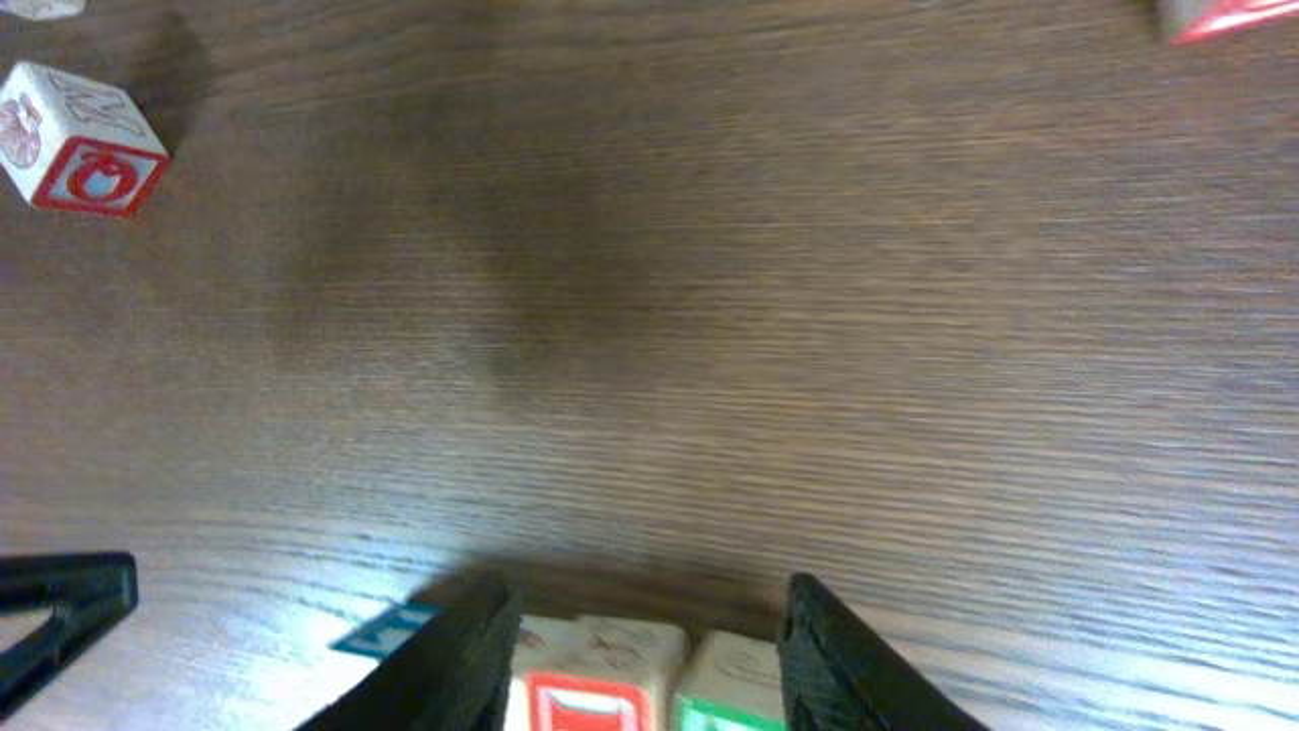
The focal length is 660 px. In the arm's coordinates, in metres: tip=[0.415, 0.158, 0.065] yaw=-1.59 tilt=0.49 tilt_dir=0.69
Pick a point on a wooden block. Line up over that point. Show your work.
Wooden block: pixel (84, 159)
Spot straight below the gripper: (741, 486)
Gap right in the image ≈ -0.203 m
Gap up in the image ≈ 0.091 m
Image right, in the arm's axes = (cos(yaw), sin(yaw)) = (cos(-1.59), sin(-1.59)) = (-0.019, -1.000)
Image up, in the arm's axes = (-sin(yaw), cos(yaw)) = (1.000, -0.019)
Move = gap right × image right + gap up × image up = -0.203 × (-0.019, -1.000) + 0.091 × (1.000, -0.019) = (0.095, 0.201) m
Target = tip + move = (0.415, 0.158) + (0.095, 0.201) = (0.510, 0.359) m
Length of the move = √(0.095² + 0.201²) = 0.222 m
Lined up before moving (within 0.02 m)? 0.222 ≥ 0.02, so no
